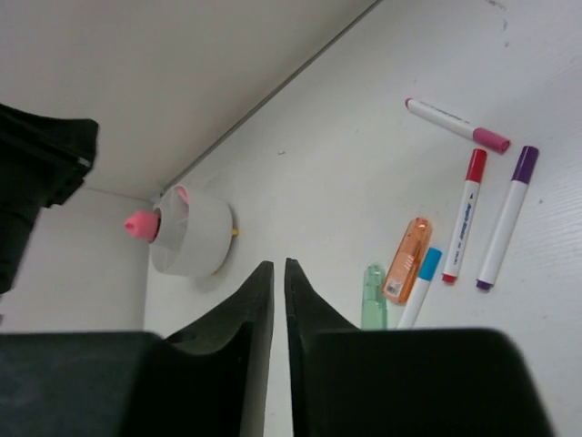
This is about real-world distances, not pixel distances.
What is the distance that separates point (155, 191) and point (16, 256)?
0.702 metres

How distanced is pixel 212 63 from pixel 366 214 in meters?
0.370

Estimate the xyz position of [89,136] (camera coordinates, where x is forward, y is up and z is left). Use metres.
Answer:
(0.368, 0.088, 0.210)

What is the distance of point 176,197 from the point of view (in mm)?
593

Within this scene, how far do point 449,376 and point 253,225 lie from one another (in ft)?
1.800

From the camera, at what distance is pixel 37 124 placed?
325mm

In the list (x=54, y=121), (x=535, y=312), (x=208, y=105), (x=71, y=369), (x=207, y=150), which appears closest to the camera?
(x=71, y=369)

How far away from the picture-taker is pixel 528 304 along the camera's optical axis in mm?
271

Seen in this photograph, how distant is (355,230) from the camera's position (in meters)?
0.416

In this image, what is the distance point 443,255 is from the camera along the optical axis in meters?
0.330

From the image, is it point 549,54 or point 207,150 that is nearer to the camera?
point 549,54

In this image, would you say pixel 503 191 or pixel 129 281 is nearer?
pixel 503 191

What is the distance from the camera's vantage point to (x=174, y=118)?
69.6cm

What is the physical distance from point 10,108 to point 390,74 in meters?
0.387

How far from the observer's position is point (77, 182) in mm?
342

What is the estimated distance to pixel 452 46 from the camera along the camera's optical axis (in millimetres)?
371

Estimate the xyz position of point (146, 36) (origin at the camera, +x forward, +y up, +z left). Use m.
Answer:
(0.524, 0.271, 0.215)
